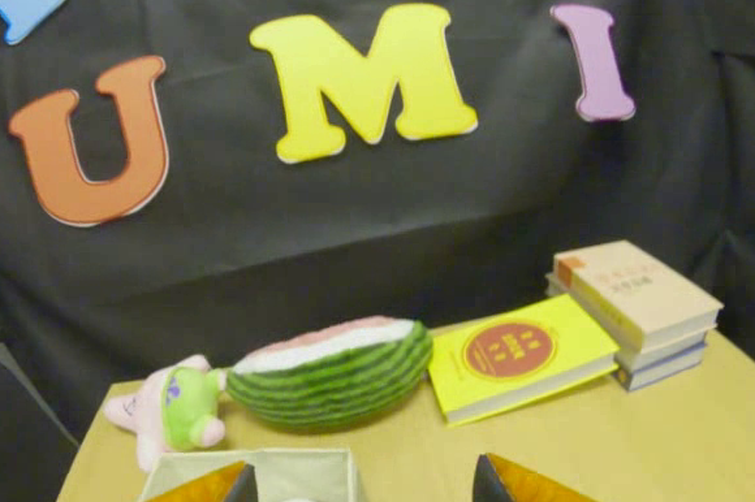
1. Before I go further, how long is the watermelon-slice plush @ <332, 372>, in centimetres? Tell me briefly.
Measured along its longest side, the watermelon-slice plush @ <332, 372> is about 27.5 centimetres.
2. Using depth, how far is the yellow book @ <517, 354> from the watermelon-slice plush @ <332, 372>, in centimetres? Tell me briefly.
Straight-line distance, the yellow book @ <517, 354> to the watermelon-slice plush @ <332, 372>: 26.9 centimetres.
